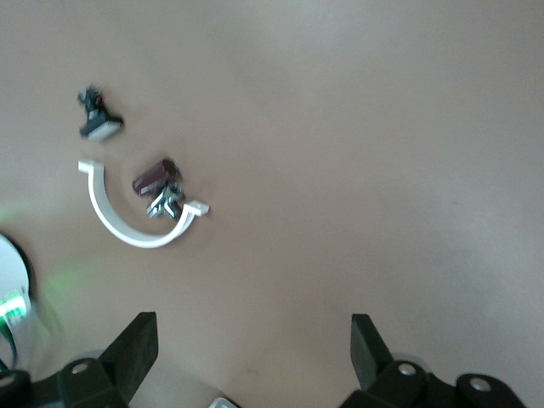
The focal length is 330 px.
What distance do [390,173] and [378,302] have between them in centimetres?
16.9

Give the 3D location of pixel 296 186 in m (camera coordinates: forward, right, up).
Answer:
(0.413, 0.027, 0.026)

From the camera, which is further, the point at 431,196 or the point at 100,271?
the point at 100,271

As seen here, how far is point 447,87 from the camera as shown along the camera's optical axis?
34.2cm

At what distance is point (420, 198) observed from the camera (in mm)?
379

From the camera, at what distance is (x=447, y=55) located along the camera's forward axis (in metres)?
0.334

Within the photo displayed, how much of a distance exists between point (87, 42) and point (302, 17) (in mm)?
286

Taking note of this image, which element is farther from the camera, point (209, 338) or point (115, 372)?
point (209, 338)

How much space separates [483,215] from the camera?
367 mm

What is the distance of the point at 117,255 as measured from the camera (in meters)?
0.518

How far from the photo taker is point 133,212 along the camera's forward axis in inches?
19.18

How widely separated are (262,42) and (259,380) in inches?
18.91

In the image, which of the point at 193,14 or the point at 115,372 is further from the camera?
the point at 193,14

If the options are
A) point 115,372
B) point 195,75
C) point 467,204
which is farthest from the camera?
point 195,75

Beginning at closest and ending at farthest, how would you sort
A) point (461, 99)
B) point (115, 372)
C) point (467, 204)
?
point (115, 372), point (461, 99), point (467, 204)

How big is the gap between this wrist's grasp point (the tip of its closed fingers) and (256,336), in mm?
353

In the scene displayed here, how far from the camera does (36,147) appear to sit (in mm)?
500

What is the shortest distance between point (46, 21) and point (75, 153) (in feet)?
0.576

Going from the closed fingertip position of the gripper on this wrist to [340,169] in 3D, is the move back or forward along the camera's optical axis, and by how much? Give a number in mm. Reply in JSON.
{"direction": "forward", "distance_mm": 229}

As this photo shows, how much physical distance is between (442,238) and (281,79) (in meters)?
0.264

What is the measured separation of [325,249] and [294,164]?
0.117 m

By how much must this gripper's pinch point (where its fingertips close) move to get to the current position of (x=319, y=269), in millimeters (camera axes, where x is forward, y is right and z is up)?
(272, 69, -20)

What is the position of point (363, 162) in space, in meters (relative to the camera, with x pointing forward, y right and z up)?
(0.384, 0.103, 0.052)

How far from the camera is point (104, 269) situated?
1.749ft

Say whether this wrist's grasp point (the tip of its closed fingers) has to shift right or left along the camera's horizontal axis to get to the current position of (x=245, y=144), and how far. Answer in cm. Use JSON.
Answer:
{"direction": "left", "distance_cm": 2.7}

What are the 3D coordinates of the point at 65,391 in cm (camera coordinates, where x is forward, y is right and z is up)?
(9.7, -6.2, -5.4)

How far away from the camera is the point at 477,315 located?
39.9 centimetres
